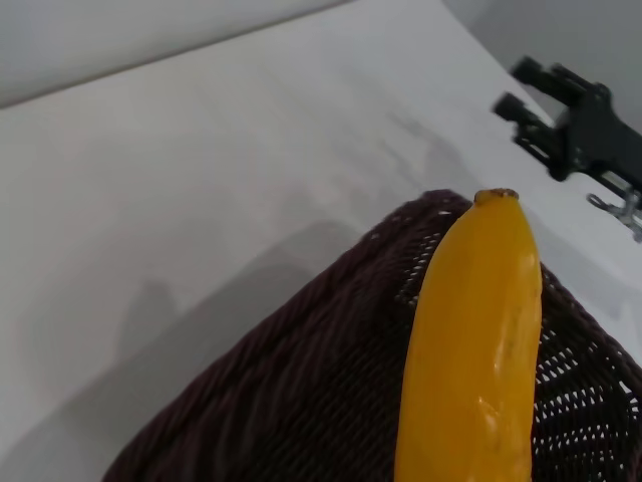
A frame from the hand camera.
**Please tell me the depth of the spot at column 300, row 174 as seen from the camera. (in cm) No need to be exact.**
54 cm

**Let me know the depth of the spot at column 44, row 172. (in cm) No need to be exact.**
42 cm

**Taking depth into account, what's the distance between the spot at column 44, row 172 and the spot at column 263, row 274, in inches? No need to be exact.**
7 in

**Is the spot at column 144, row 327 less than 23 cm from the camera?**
no

